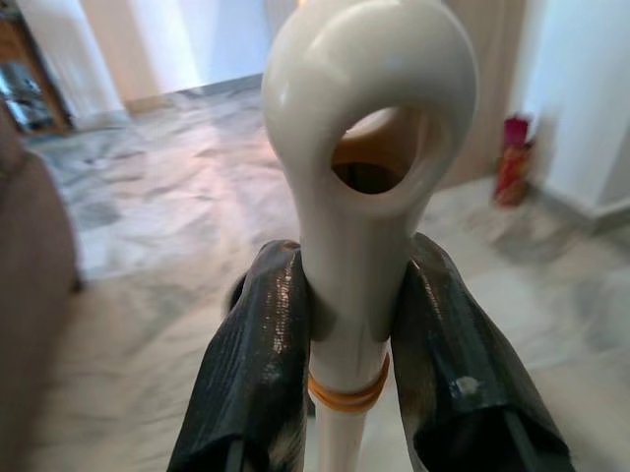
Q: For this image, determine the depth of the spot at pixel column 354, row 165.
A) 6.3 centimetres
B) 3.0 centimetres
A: A
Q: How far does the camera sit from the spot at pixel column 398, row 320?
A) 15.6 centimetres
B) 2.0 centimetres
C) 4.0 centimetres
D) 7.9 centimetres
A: D
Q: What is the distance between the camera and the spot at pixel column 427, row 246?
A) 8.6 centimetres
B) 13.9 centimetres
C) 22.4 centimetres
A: A
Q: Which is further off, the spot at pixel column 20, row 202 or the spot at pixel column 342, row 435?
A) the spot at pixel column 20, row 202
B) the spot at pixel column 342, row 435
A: A
